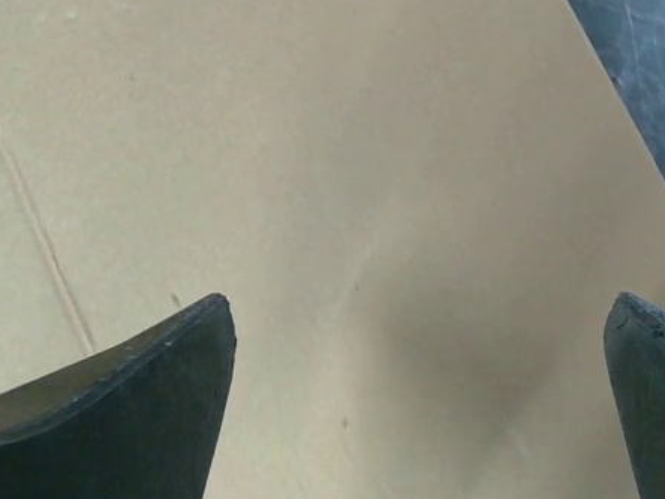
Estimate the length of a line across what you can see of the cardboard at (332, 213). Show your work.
Physical span ≈ 21.3 cm
Endpoints: (13, 386), (601, 69)
Apparent span = sqrt((601 - 13)^2 + (386 - 69)^2) = 668 px
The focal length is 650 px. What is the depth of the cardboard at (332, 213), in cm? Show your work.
Distance from the camera = focal length * physical span / apparent span = 650 * 21.3 / 668 = 20.7 cm
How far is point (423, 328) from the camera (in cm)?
18.9
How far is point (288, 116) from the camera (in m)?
0.198
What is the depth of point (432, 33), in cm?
19.0
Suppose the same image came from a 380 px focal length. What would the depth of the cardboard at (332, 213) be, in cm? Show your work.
Distance from the camera = focal length * physical span / apparent span = 380 * 21.3 / 668 = 12.1 cm
